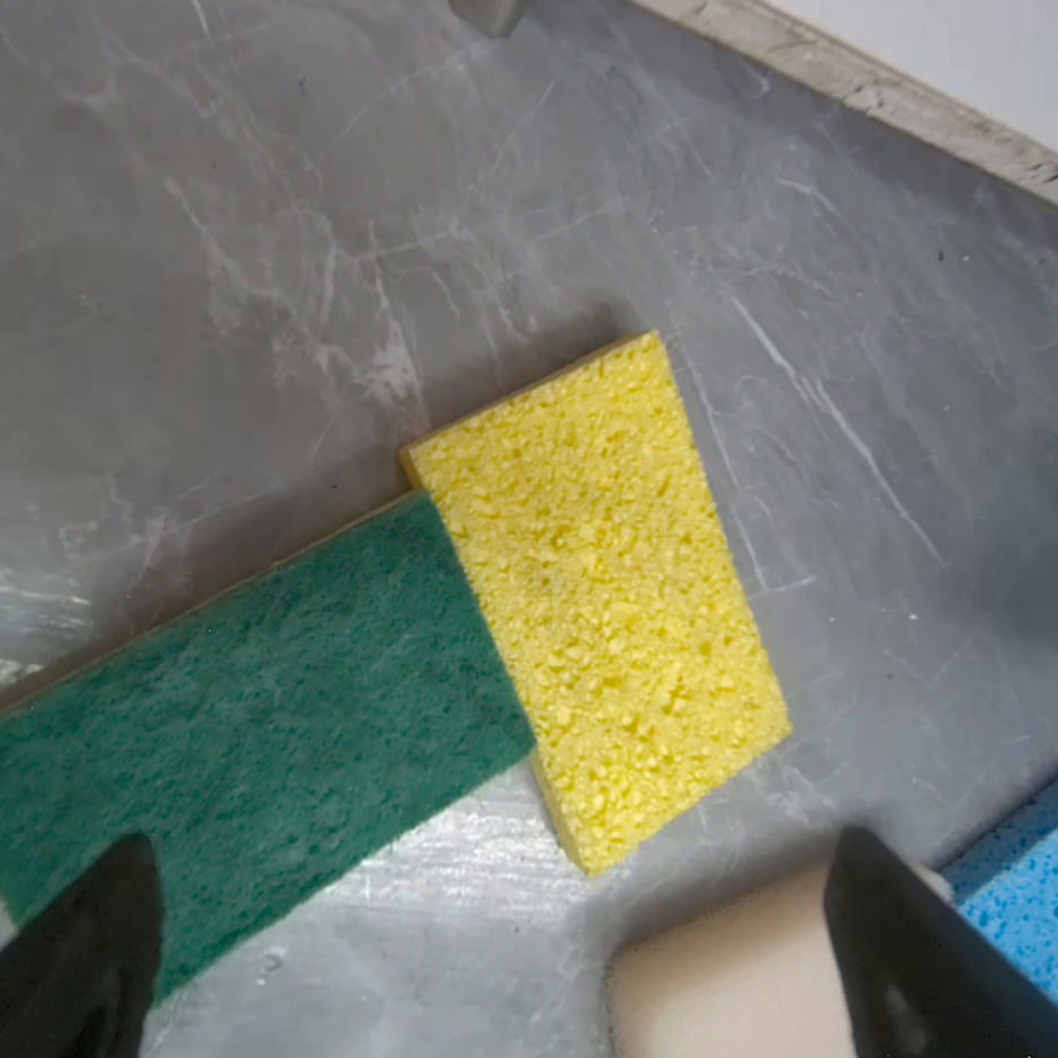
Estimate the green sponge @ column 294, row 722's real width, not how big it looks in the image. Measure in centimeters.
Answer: 6.7
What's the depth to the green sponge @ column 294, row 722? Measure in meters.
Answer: 0.171
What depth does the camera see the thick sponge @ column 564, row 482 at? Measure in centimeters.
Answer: 19.8
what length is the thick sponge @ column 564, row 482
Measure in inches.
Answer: 4.6
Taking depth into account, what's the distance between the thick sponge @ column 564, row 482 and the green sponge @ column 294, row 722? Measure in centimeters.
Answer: 8.5
